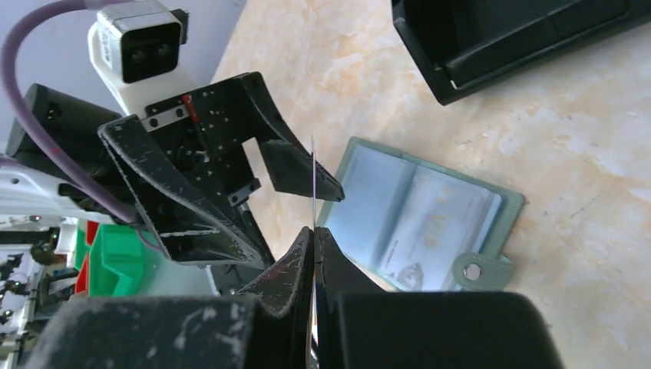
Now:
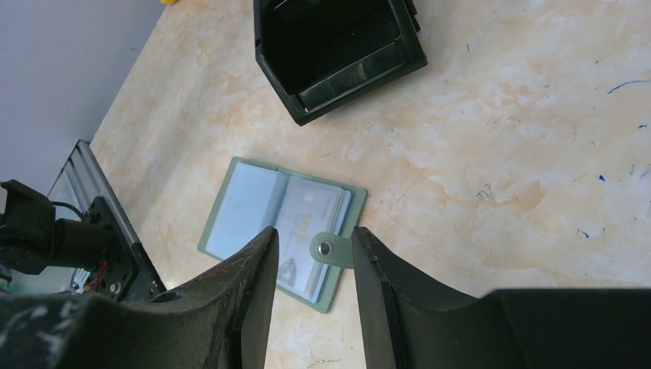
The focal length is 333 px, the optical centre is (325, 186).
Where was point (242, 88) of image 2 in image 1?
[356, 50]
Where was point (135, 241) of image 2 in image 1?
[246, 208]
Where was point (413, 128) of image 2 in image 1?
[607, 117]
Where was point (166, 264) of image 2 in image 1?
[276, 240]
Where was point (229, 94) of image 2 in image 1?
[341, 58]
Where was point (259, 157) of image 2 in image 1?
[378, 137]
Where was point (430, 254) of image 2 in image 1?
[622, 297]
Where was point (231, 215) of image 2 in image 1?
[347, 203]
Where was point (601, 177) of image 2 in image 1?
out of view
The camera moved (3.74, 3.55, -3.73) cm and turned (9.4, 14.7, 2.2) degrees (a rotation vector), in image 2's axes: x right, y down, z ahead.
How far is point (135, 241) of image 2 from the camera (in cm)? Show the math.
Same point in image 1: (246, 208)
Lens distortion: small
With the camera's turn undone = (246, 208) rotated by (-9.4, -14.7, -2.2) degrees = (146, 275)
Disparity in y = 275 − 241 = 34 px
Pixels from centre = 275 − 186 = 89 px
Depth = (focal length × move down − pixels from centre × move ahead) / disparity = (333 × 3.55 − 89 × (-3.73)) / 34 = (1182.15 − (-331.97)) / 34 = 1514.12 / 34 = 44.5 cm
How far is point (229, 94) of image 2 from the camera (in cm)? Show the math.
Same point in image 1: (341, 58)
Lens distortion: small
With the camera's turn undone = (341, 58) rotated by (-9.4, -14.7, -2.2) degrees = (252, 117)
Disparity in x = 252 − 229 = 23 px
Pixels from centre = 252 − 325 = -73 px
Depth = (focal length × move right − pixels from centre × move ahead) / disparity = (333 × 3.74 − (-73) × (-3.73)) / 23 = (1245.42 − 272.29) / 23 = 973.13 / 23 = 42.3 cm
